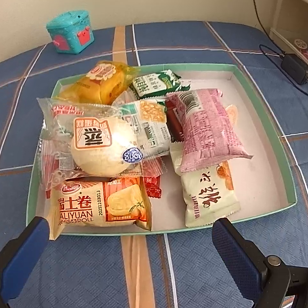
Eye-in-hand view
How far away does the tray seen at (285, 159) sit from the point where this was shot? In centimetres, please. roughly 19.7 centimetres
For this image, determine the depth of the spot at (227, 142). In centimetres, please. roughly 16.2 centimetres
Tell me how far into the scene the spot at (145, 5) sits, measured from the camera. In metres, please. roughly 0.408 metres
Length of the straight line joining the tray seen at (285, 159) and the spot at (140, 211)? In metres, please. roughly 0.178 metres
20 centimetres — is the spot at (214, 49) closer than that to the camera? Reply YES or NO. NO
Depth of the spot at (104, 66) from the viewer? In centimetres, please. roughly 22.4 centimetres
